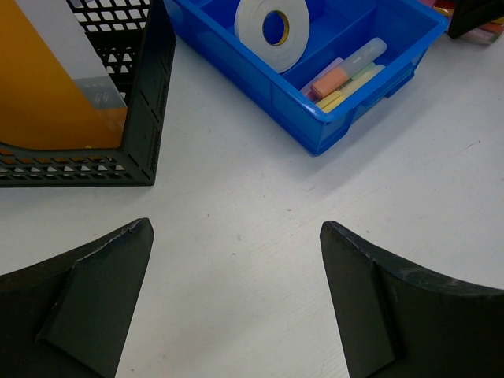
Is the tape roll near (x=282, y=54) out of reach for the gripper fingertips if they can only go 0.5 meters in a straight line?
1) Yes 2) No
2
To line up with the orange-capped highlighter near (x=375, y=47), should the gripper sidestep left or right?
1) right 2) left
1
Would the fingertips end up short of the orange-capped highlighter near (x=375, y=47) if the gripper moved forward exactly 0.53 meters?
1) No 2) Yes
1
